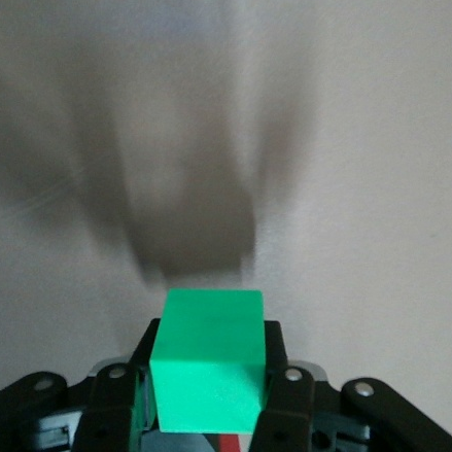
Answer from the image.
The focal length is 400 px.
What width must the gripper clear to close on the green cube @ x=210, y=356?
=> Probably around 3.4 centimeters.
